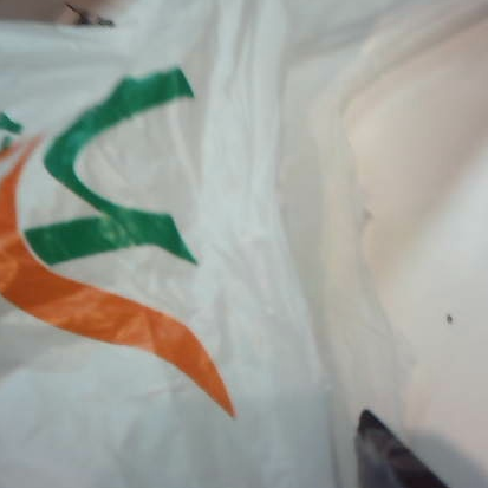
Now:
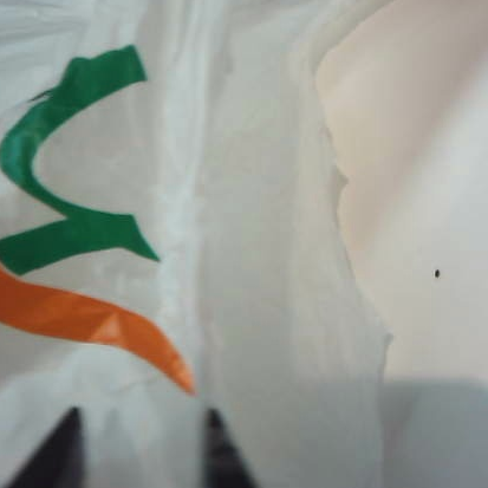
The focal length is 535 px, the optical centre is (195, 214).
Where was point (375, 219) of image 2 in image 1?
[390, 263]
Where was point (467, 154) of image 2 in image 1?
[479, 208]
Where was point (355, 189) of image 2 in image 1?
[371, 234]
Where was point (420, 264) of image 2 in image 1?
[433, 309]
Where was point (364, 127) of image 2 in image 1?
[382, 176]
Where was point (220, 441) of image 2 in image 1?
on the gripper
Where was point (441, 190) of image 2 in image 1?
[454, 240]
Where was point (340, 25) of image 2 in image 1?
[362, 81]
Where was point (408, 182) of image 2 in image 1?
[423, 231]
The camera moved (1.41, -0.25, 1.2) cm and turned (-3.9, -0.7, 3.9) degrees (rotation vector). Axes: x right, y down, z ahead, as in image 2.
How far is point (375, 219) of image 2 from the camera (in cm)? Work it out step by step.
Match in image 1: (390, 263)
Lens distortion: small
With the camera's turn undone = (390, 263) rotated by (3.9, 0.7, -3.9) degrees = (398, 213)
Shift in x = 398 − 375 = 23 px
Pixels from centre = 398 − 195 = 203 px
Depth = (focal length × move right − pixels from centre × move ahead) / shift = (535 × 1.41 − 203 × 1.2) / 23 = (754.35 − 243.6) / 23 = 510.75 / 23 = 22.2 cm
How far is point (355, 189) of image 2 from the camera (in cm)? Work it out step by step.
Match in image 1: (371, 234)
Lens distortion: small
With the camera's turn undone = (371, 234) rotated by (3.9, 0.7, -3.9) degrees = (378, 185)
Shift in x = 378 − 355 = 23 px
Pixels from centre = 378 − 195 = 183 px
Depth = (focal length × move right − pixels from centre × move ahead) / shift = (535 × 1.41 − 183 × 1.2) / 23 = (754.35 − 219.6) / 23 = 534.75 / 23 = 23.2 cm
